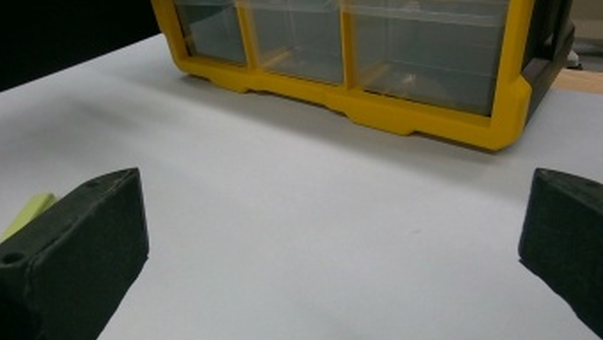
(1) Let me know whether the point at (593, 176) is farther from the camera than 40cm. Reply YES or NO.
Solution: NO
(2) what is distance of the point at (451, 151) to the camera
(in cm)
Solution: Roughly 27.8cm
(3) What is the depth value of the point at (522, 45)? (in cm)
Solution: Roughly 22.3cm
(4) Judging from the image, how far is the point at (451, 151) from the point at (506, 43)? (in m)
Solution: Roughly 0.083m
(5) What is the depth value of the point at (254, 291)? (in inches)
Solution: Roughly 8.0in
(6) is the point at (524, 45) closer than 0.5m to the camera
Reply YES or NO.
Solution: YES
